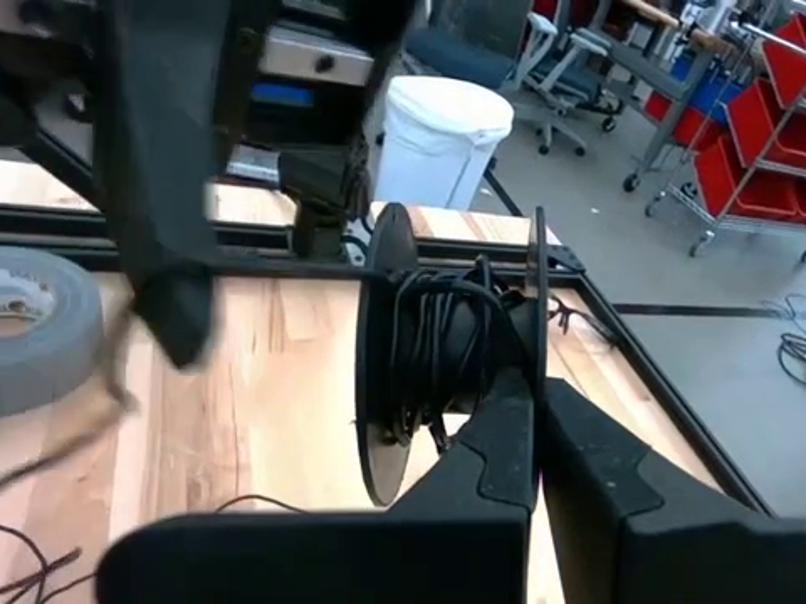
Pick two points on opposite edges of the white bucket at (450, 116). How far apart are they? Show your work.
True span ≈ 37.0 cm
Opposite edges: (385, 135), (495, 149)
Span in the image = √((495 − 385)² + (149 − 135)²) = 111 px
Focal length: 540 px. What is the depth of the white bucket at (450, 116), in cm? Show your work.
Distance from the camera = focal length × true span / span in the image = 540 × 37.0 / 111 = 180.0 cm
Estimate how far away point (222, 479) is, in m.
0.40
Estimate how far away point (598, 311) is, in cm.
73.2
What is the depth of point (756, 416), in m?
2.11
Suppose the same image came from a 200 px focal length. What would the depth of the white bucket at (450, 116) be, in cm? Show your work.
Distance from the camera = focal length × true span / span in the image = 200 × 37.0 / 111 = 66.7 cm
